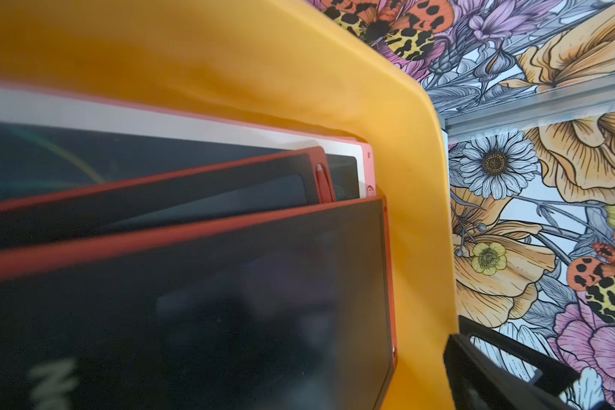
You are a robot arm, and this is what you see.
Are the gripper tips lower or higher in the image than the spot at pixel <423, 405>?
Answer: higher
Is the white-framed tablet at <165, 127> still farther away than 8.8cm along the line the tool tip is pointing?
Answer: no
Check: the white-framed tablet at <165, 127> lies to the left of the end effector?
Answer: yes
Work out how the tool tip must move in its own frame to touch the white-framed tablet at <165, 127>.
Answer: left 6.4cm, up 7.0cm, forward 4.0cm
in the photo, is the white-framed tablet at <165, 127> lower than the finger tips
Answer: no
